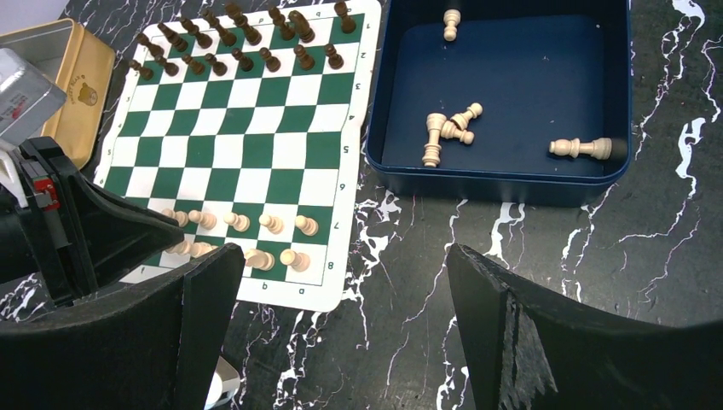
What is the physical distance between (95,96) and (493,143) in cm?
48.6

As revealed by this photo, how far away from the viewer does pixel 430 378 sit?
287mm

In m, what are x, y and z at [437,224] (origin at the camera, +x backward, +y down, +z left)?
(-0.319, 0.013, -0.065)

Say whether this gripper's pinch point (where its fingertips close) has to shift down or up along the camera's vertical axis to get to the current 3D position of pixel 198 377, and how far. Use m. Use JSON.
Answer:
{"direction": "down", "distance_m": 0.033}

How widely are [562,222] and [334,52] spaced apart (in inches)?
10.39

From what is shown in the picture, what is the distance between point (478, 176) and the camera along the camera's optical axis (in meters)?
0.268

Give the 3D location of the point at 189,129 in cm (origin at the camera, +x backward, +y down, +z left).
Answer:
(-42.2, -9.1, 19.8)

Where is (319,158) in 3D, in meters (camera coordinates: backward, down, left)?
(-0.366, -0.050, 0.042)

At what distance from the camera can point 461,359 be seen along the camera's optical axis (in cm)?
28.5

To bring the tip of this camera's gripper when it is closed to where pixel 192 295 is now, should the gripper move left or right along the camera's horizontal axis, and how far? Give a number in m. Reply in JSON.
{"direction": "left", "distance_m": 0.041}

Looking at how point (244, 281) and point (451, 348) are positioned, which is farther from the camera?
point (244, 281)

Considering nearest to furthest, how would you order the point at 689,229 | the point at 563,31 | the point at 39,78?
the point at 39,78
the point at 689,229
the point at 563,31

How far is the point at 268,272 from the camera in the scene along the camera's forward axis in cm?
34.8

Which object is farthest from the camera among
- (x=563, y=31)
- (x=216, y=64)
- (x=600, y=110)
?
(x=216, y=64)

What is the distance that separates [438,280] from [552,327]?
0.240m

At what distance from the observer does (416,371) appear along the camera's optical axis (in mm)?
291

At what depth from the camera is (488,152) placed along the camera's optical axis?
1.056ft

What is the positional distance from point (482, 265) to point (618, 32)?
0.280m

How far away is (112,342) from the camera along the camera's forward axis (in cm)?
7.2

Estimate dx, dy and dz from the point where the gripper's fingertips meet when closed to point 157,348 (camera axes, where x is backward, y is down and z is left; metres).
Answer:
(0.062, 0.016, 0.041)

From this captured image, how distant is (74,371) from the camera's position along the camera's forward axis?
0.062 meters

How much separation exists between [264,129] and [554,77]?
284 mm

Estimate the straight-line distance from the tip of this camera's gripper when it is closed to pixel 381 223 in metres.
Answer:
0.185

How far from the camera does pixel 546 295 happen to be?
0.090 m

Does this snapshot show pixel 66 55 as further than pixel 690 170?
Yes

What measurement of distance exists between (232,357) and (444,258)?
0.212 metres
